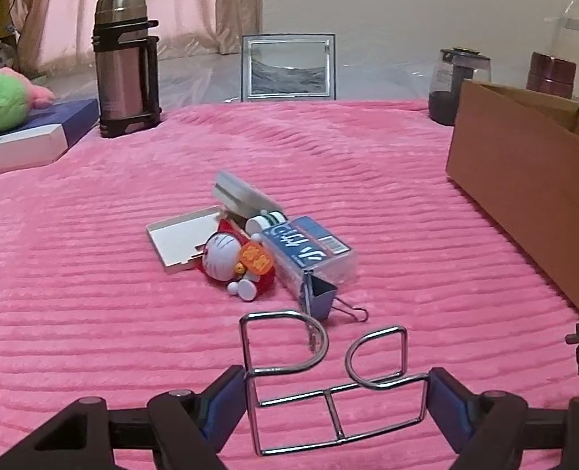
Say which is more distant from the camera: the point at [155, 178] or the steel thermos.
steel thermos
Compare the depth of the point at [340, 55] and the point at [253, 149]. Which is farther?
point at [340, 55]
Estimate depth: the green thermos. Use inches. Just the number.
not in the image
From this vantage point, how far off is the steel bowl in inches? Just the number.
no steel bowl in view
